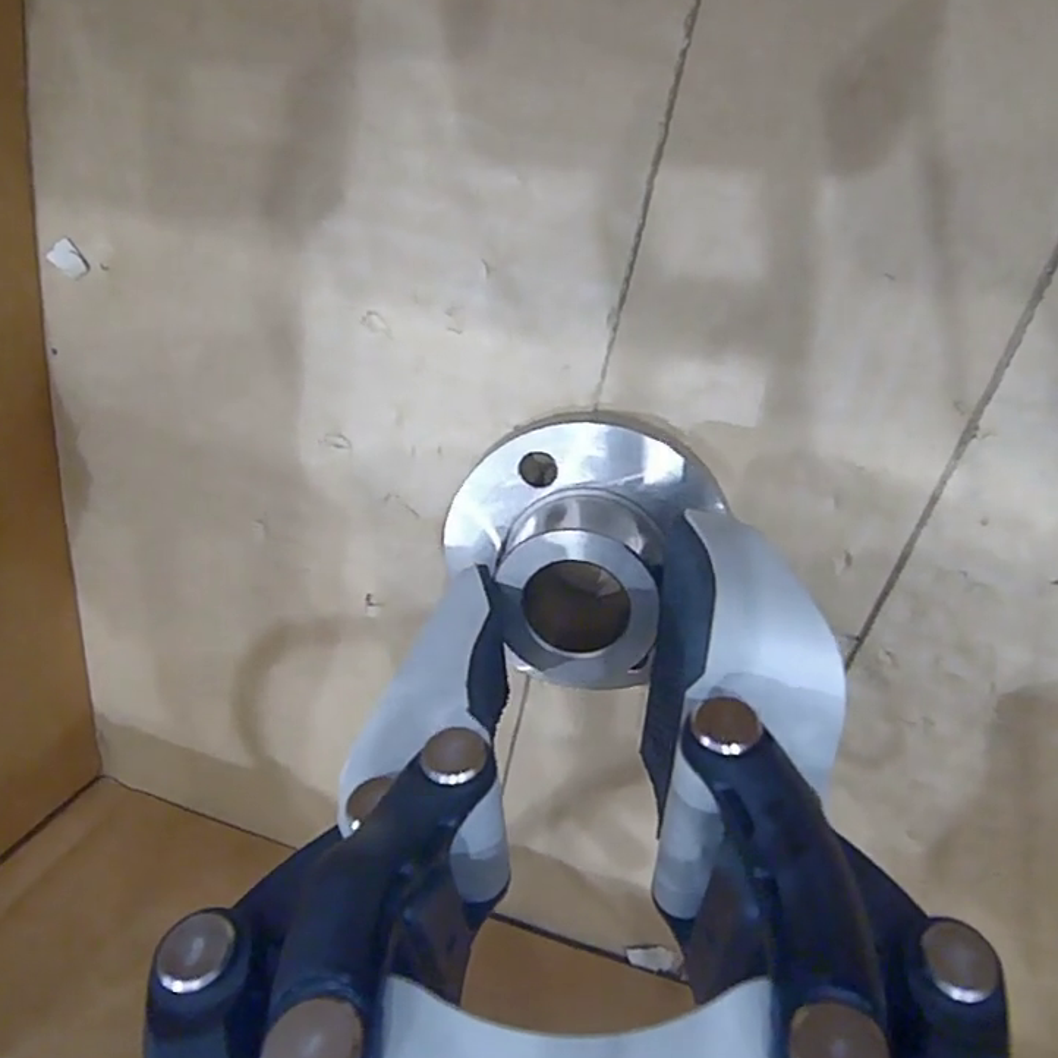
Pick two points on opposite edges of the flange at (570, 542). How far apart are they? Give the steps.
Real size ≈ 4.6 cm
Endpoints: (516, 658), (629, 419)
Size in pixels = √((629 - 516)² + (658 - 419)²) = 264 px
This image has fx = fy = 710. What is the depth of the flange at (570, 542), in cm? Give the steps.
Distance = focal length × real size / size in pixels = 710 × 4.6 / 264 = 12.4 cm
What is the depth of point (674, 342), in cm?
12.0
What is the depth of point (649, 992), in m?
0.187
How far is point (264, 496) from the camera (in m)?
0.148
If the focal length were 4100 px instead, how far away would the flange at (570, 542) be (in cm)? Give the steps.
Distance = focal length × real size / size in pixels = 4100 × 4.6 / 264 = 71.4 cm
